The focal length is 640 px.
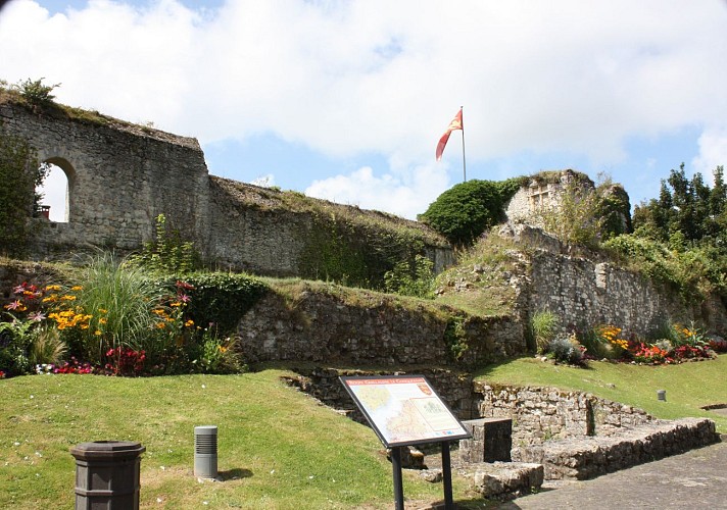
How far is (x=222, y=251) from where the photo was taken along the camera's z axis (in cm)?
1705

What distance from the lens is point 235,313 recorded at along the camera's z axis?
37.7 ft

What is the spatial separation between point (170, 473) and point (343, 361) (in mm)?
6508

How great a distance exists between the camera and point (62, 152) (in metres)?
14.3

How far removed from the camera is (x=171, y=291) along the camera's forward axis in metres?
11.0

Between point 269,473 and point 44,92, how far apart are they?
36.3ft

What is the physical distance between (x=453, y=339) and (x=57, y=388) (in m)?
9.17

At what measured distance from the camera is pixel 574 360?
1683 centimetres

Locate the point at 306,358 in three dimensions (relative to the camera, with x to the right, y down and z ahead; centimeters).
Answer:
(-108, 198, 1230)

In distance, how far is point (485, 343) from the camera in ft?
51.9

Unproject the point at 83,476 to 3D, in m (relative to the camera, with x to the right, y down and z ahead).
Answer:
(-2.19, 1.73, 5.02)

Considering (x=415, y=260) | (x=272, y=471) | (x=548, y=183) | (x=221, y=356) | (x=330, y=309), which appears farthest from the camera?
(x=548, y=183)

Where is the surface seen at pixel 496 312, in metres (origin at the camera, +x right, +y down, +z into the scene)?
(3.47, 1.50, 16.72)

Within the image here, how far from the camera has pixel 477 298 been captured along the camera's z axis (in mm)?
17422

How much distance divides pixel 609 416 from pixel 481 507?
650cm

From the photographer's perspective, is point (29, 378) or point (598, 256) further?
point (598, 256)

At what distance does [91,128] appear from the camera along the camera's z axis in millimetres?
14789

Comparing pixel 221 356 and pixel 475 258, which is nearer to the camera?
pixel 221 356

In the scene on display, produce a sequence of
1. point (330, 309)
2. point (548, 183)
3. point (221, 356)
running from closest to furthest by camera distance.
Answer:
point (221, 356) → point (330, 309) → point (548, 183)

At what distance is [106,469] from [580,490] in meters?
5.48

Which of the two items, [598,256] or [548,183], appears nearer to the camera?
[598,256]

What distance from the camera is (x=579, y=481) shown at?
8242mm

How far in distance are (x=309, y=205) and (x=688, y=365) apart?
12.8 meters
